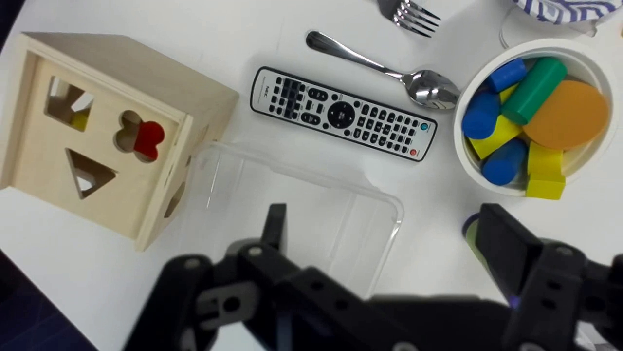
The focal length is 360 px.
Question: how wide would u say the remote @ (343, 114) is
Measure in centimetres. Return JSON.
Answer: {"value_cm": 5}

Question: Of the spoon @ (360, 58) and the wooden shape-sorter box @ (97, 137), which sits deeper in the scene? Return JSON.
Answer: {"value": "spoon"}

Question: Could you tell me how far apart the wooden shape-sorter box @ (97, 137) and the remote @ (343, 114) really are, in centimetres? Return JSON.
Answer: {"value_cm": 23}

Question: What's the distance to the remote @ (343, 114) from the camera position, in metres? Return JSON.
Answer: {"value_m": 0.38}

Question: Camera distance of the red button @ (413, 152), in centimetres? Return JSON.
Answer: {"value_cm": 40}

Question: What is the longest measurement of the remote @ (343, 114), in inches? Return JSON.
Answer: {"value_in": 8}

